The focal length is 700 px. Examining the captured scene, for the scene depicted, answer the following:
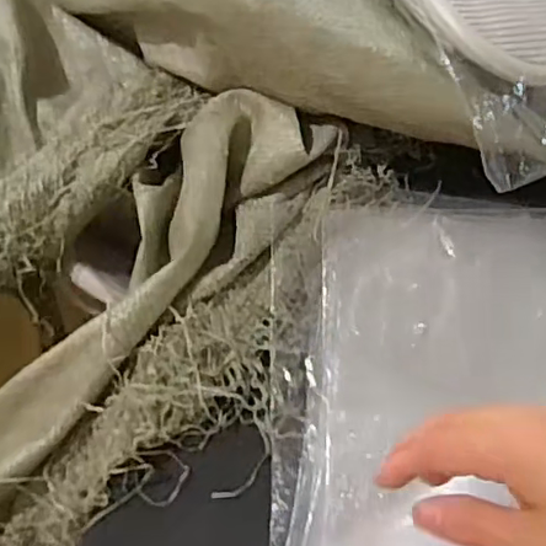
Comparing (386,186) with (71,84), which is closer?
(386,186)

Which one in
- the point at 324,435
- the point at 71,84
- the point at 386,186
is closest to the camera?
the point at 324,435

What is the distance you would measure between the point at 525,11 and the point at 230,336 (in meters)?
0.317

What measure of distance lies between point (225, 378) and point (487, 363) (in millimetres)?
177

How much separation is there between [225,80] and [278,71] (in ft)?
0.208

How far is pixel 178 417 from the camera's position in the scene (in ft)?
1.494

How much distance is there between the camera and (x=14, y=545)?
1.563 ft

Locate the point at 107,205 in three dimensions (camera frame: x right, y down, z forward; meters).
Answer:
(-0.132, -0.056, 0.583)

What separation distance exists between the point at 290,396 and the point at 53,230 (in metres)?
0.248

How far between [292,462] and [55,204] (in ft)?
0.937

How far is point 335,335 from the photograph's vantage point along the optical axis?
460mm

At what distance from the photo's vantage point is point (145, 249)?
0.548m

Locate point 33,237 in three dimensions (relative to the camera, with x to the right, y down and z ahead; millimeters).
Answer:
(-186, -29, 572)

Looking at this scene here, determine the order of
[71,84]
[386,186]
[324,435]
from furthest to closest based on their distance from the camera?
[71,84] → [386,186] → [324,435]

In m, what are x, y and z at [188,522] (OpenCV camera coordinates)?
(-0.049, 0.152, 0.443)

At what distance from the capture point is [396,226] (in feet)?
1.608

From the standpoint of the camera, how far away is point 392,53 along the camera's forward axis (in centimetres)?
46.6

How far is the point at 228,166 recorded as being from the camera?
0.518m

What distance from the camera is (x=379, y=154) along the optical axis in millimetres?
559

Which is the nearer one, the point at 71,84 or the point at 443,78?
the point at 443,78

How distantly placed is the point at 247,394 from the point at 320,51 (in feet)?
0.765

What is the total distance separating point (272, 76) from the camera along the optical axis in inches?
19.52
